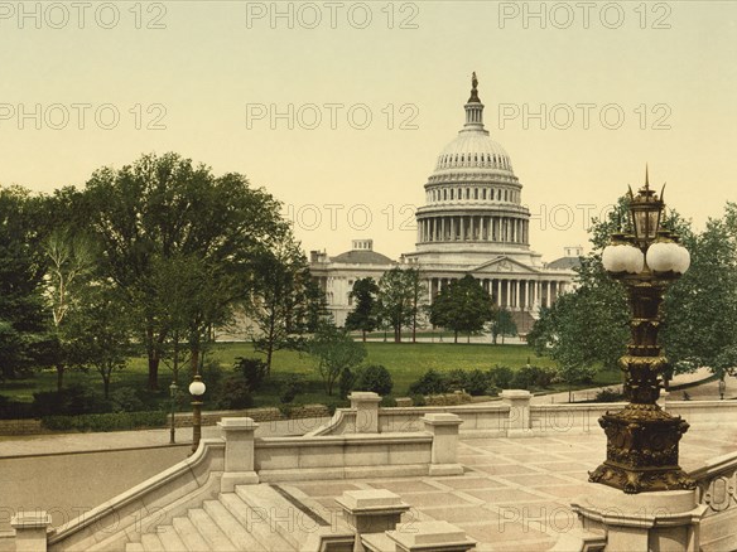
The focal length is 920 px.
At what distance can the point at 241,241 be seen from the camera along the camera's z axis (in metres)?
56.7

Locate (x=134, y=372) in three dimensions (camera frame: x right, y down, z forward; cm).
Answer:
(-1601, 660, 6324)

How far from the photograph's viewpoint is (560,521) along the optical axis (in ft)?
56.5

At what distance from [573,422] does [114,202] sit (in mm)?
31621

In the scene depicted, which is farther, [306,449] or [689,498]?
[306,449]

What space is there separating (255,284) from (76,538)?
38556 mm

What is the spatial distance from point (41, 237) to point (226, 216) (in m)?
10.7

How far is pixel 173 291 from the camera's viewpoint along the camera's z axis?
158 feet

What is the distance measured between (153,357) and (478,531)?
37.1 meters

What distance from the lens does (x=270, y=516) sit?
16956 mm

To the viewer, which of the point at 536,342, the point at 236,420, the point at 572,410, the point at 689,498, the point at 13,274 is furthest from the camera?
the point at 536,342

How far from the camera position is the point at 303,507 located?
1760cm

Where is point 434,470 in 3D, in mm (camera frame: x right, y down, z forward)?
(1584, 4661, 22092)

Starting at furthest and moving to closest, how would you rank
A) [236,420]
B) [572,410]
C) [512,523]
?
[572,410], [236,420], [512,523]

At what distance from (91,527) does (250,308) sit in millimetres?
37701

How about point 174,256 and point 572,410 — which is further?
point 174,256

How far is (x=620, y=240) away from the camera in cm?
1162

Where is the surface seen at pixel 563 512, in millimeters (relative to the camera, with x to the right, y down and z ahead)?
(3817, 4633, 18089)

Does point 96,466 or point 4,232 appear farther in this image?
point 4,232

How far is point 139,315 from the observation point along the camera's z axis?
47516 millimetres

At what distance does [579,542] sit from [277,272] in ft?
160

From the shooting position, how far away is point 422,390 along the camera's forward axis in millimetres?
52652

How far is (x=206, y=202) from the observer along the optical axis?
178 feet
